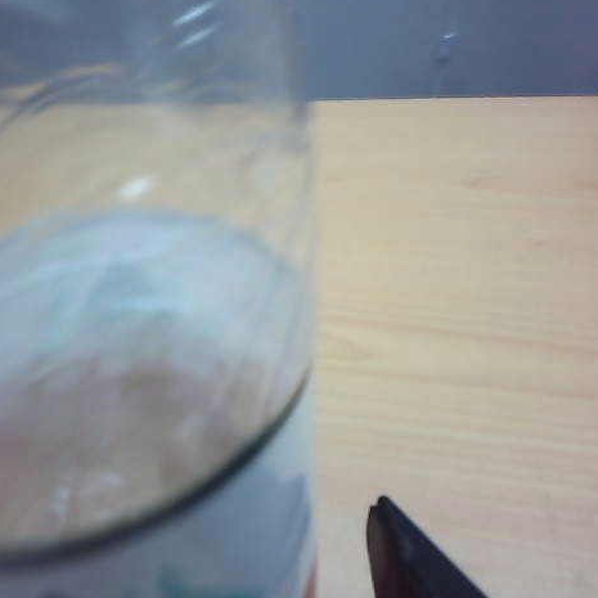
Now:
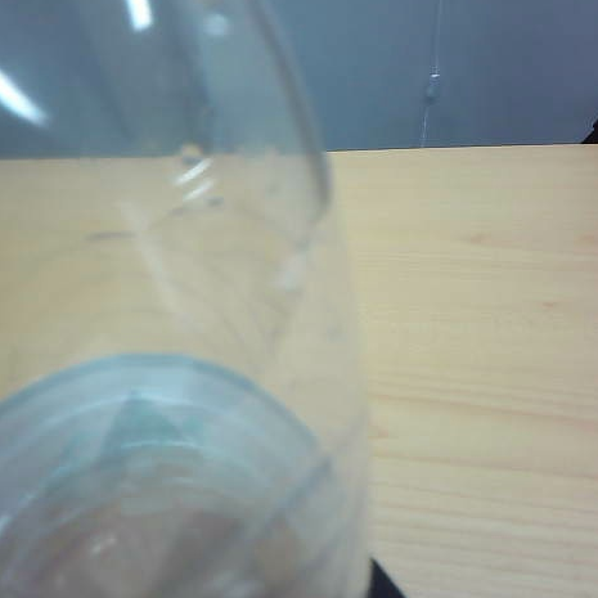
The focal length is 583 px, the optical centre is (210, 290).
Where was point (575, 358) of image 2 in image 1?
[558, 291]
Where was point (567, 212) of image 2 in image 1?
[565, 159]
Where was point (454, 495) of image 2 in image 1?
[430, 408]
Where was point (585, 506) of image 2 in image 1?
[555, 419]
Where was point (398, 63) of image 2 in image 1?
[411, 21]
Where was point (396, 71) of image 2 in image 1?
[409, 29]
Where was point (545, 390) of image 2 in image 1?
[527, 319]
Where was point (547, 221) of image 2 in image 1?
[544, 167]
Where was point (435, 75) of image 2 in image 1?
[447, 36]
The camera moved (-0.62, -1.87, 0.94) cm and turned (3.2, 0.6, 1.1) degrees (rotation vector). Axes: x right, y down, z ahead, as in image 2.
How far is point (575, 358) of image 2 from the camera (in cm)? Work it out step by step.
In image 1: (558, 291)
Lens distortion: small
With the camera's turn undone = (558, 291) rotated by (-3.2, -0.6, -1.1) degrees = (550, 317)
Disparity in y = 317 − 358 = -41 px
Pixels from centre = 317 − 290 = 27 px
Depth = (focal length × move down − pixels from centre × move ahead) ÷ disparity = (583 × (-1.87) − 27 × 0.94) ÷ (-41) = (-1090.21 − 25.38) ÷ (-41) = -1115.59 ÷ (-41) = 27.2 cm
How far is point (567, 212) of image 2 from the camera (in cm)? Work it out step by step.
In image 1: (565, 159)
Lens distortion: small
With the camera's turn undone = (565, 159) rotated by (-3.2, -0.6, -1.1) degrees = (551, 187)
Disparity in y = 187 − 212 = -25 px
Pixels from centre = 187 − 290 = -103 px
Depth = (focal length × move down − pixels from centre × move ahead) ÷ disparity = (583 × (-1.87) − (-103) × 0.94) ÷ (-25) = (-1090.21 − (-96.82)) ÷ (-25) = -993.39 ÷ (-25) = 39.7 cm
